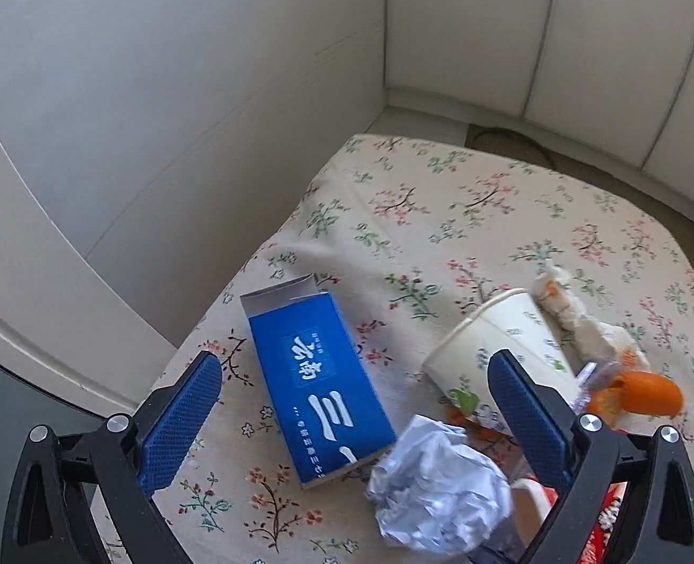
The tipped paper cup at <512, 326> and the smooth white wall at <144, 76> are 0.37 m apart.
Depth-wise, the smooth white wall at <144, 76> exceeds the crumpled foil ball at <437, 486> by 0.10 m.
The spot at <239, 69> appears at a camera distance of 0.33 m.
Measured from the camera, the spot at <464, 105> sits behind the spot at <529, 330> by 0.61 m.
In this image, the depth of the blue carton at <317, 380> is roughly 0.18 m.
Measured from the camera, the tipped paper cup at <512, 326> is 0.17 m away.
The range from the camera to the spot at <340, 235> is 0.26 m.
